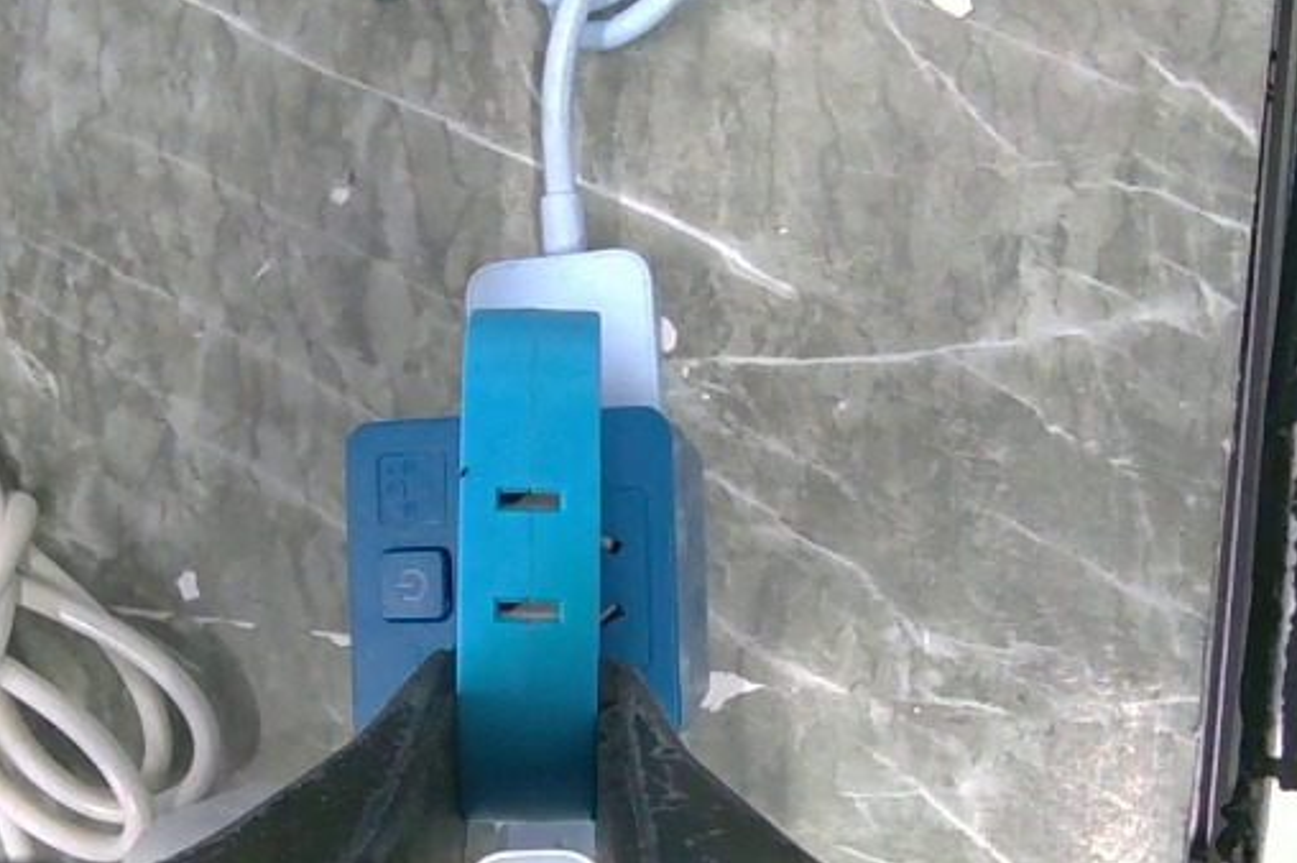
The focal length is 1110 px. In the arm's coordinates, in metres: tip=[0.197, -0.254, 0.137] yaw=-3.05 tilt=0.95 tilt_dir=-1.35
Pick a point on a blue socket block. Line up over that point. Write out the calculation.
Blue socket block: at (402, 453)
Going straight down, the gripper lands at: (539, 677)
Error right in the image ≈ -0.034 m
Error up in the image ≈ 0.037 m
Image right, in the arm's axes = (cos(yaw), sin(yaw)) = (cos(-3.05), sin(-3.05)) = (-0.996, -0.091)
Image up, in the arm's axes = (-sin(yaw), cos(yaw)) = (0.091, -0.996)
Move = error right × image right + error up × image up = -0.034 × (-0.996, -0.091) + 0.037 × (0.091, -0.996) = (0.037, -0.034) m
New position = tip + move = (0.197, -0.254) + (0.037, -0.034) = (0.234, -0.288) m
Distance to move = √(0.037² + (-0.034)²) = 0.050 m
Lined up before moving (within 0.02 m)? 0.050 ≥ 0.02, so no
